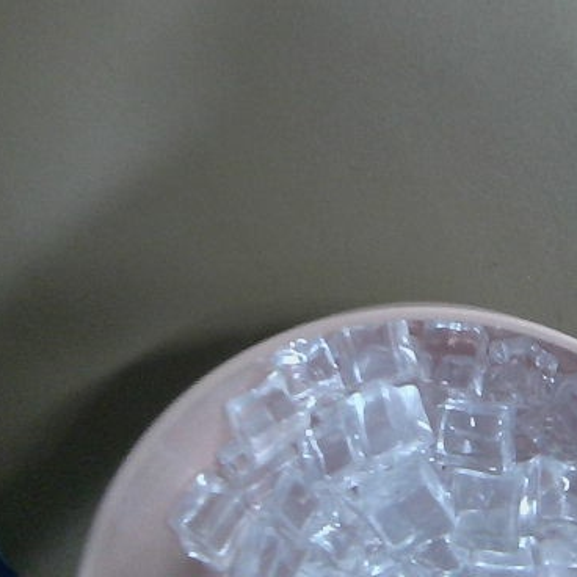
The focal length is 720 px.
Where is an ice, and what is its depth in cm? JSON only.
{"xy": [477, 428], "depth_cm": 24.5}
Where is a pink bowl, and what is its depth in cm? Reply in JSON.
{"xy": [132, 541], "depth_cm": 23.1}
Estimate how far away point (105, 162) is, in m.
0.294
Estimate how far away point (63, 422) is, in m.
0.305
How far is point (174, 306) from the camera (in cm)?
29.7
